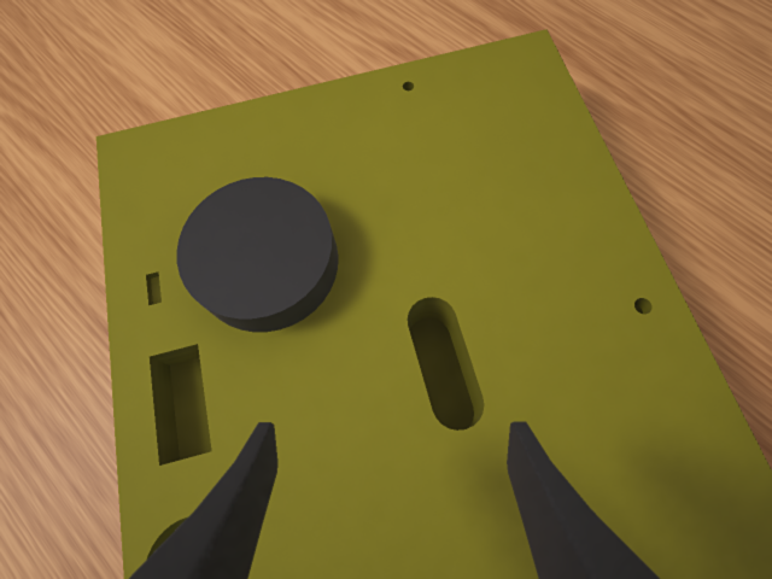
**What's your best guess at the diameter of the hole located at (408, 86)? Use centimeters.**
~0.4cm

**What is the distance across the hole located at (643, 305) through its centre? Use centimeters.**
~0.5cm

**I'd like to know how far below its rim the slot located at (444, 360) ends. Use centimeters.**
~2.3cm

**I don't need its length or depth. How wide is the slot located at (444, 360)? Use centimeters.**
~1.5cm

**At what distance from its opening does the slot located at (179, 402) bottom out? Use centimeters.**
~1.4cm

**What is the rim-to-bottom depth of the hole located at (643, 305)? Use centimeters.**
~0.6cm

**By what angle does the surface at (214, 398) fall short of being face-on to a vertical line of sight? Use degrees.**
~0°

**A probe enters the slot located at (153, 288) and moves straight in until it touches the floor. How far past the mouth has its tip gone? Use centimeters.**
~0.3cm

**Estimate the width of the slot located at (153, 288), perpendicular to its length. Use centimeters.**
~0.4cm

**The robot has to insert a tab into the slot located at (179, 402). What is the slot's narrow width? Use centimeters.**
~1.5cm

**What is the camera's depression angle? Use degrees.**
~70°

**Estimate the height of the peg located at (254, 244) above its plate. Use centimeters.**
~1.4cm

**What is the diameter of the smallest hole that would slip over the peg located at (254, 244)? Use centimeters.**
~4.6cm

